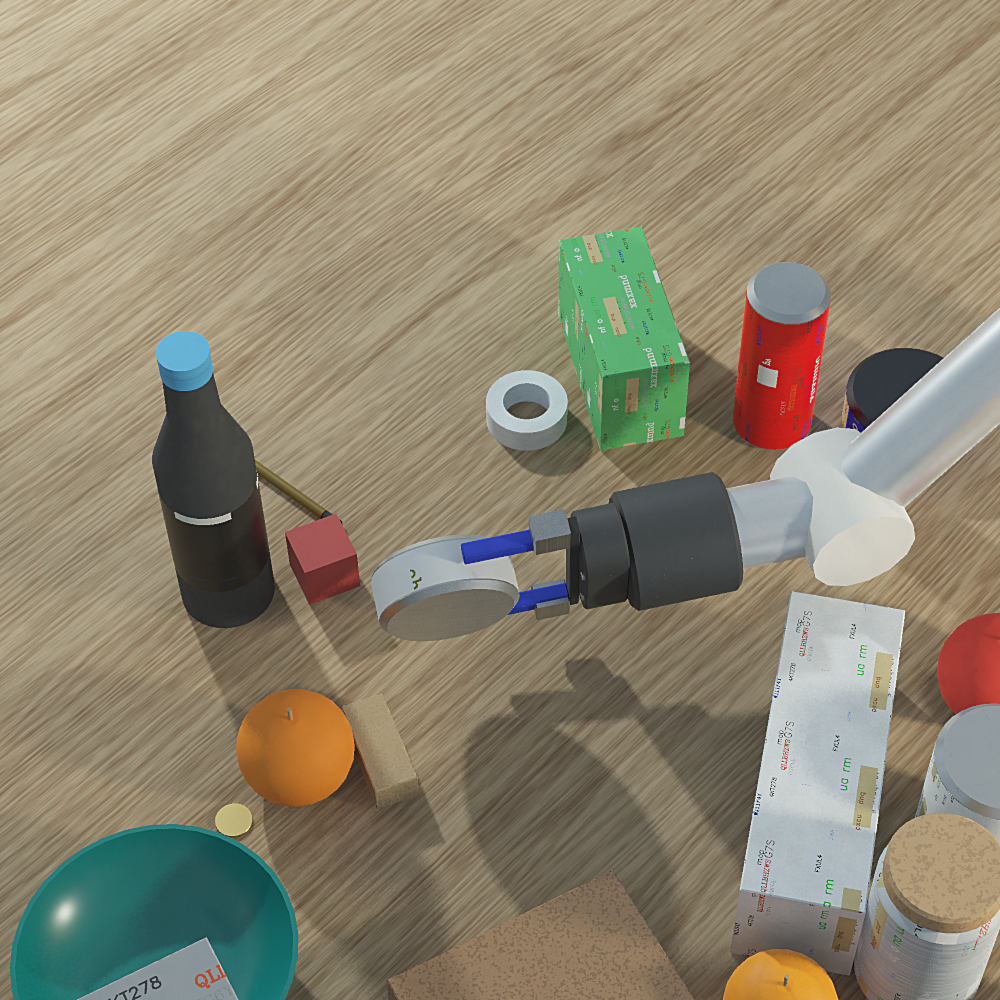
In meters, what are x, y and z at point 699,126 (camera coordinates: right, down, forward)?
(0.151, -0.283, 1.676)

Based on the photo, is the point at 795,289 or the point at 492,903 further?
the point at 795,289

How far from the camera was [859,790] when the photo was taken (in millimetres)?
1236

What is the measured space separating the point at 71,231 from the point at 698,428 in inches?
19.16

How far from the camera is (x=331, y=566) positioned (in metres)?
1.390

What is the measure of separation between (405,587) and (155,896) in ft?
0.753

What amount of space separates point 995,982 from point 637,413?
436mm

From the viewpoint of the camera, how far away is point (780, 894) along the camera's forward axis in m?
1.197

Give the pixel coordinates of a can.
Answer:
(780, 354)

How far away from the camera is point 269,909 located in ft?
4.112

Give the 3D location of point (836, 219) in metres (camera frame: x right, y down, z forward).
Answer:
(0.246, -0.205, 1.615)

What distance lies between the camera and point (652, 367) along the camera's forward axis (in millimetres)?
1429

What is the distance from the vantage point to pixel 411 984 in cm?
121.8

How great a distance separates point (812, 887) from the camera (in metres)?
1.199

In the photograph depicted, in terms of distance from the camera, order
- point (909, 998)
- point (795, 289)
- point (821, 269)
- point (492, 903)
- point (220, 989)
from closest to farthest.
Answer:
point (220, 989) → point (909, 998) → point (492, 903) → point (795, 289) → point (821, 269)

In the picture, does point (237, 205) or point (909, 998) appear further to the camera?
point (237, 205)

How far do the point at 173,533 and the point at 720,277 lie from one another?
0.467 metres

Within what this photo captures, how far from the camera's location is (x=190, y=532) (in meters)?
1.323
